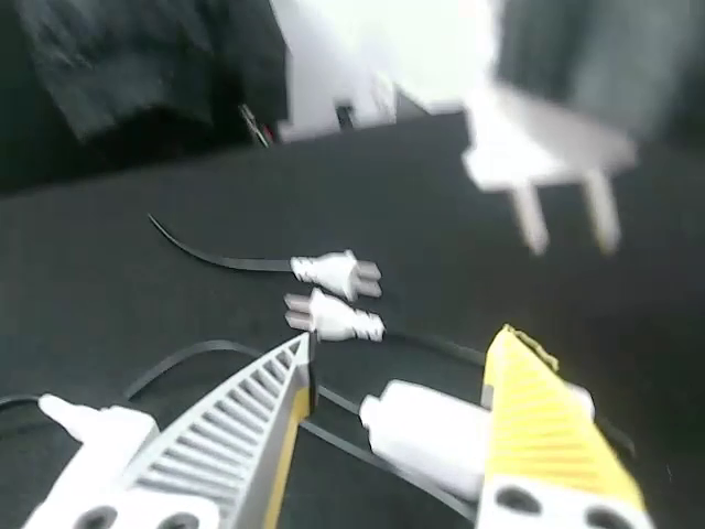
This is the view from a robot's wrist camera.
Prompt: Is the distance from the camera to the black table at column 132, row 287 greater than the distance to the point at column 151, row 365? True or false?
Response: true

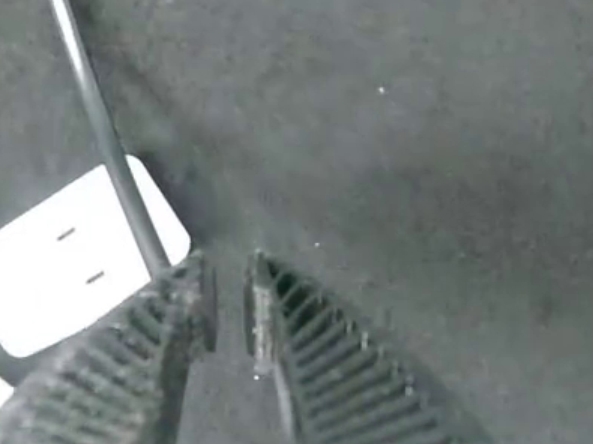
Prompt: Is the distance from the camera to the socket at column 60, row 263 greater than the distance to the point at column 422, row 257? True or false?
Response: false

